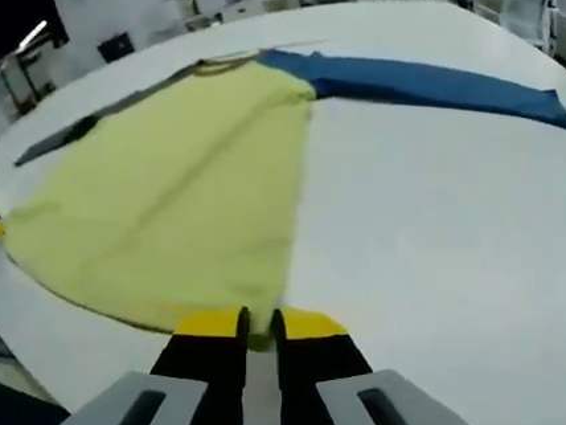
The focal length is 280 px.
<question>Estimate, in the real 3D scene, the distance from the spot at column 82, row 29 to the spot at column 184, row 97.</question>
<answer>330.8 cm.</answer>
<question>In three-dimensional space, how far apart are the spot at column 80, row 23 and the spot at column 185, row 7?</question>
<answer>138.5 cm.</answer>
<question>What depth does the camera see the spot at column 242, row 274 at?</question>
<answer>14.4 cm.</answer>
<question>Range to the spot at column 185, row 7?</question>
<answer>203.7 cm.</answer>
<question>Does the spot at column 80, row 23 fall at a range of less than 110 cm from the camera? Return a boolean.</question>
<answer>False</answer>
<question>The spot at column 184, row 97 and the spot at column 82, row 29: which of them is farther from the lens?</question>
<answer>The spot at column 82, row 29.</answer>
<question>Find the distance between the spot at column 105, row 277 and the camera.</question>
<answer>15.7 cm.</answer>
